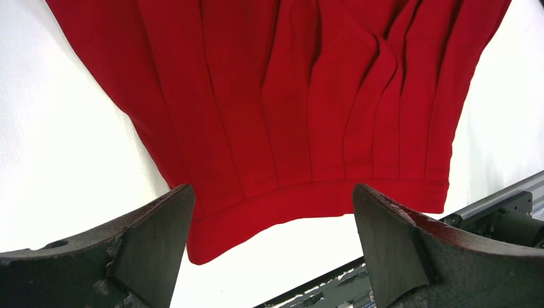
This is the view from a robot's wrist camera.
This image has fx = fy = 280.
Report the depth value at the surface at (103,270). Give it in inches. ~2.8 inches
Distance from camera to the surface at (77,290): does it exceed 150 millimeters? no
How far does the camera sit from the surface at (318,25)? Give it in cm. ~23.3 centimeters
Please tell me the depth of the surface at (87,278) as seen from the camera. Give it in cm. ~6.4 centimeters
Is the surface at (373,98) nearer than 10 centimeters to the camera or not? no
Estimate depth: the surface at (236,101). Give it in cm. ~24.0 centimeters
